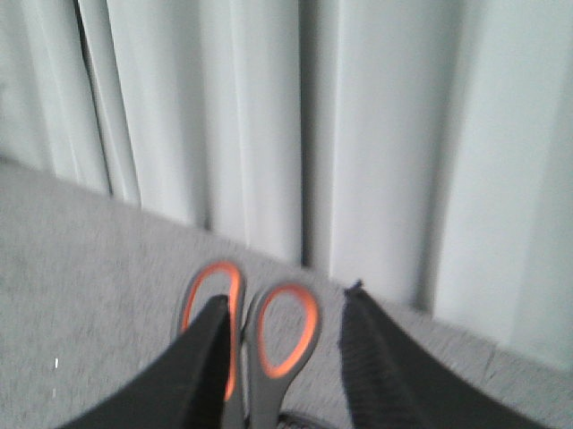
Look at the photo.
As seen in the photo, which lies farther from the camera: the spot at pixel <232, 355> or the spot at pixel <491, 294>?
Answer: the spot at pixel <491, 294>
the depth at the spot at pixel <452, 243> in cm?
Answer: around 40.8 cm
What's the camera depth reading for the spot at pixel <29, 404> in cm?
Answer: around 33.3 cm
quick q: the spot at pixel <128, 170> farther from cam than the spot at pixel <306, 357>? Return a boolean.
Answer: true
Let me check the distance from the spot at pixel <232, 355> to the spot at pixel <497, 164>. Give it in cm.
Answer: around 31.8 cm
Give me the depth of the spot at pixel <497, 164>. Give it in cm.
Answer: around 35.6 cm
